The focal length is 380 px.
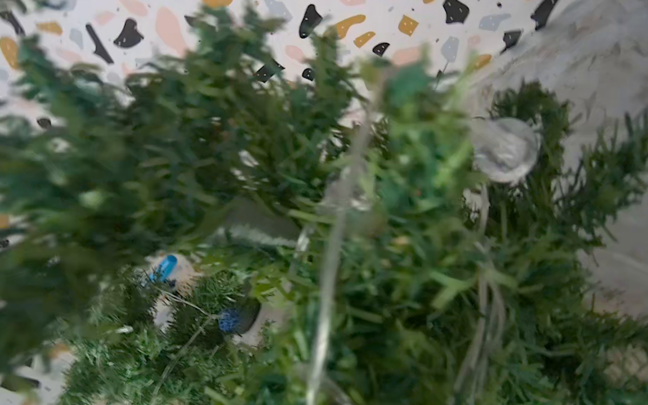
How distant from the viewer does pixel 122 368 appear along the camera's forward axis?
43.1 cm

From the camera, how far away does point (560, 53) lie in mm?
458

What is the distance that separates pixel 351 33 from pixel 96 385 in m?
0.536

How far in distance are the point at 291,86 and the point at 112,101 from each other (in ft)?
0.165

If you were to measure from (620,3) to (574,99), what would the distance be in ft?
0.373

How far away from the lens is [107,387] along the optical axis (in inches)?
17.48

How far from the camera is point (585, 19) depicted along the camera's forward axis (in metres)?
0.451

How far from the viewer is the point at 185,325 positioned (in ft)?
1.556

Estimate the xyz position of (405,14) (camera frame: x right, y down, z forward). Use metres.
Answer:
(0.114, -0.236, 0.531)

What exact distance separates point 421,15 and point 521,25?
0.459 feet

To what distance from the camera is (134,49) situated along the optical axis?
0.622 metres

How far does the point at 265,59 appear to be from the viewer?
12.2cm

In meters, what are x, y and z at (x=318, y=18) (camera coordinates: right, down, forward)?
(-0.005, -0.234, 0.552)

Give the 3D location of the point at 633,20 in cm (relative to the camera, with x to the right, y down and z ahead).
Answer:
(34.1, -18.4, 40.4)

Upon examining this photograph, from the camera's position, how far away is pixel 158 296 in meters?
0.483

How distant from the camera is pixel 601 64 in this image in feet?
1.351

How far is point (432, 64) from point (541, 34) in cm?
15.0
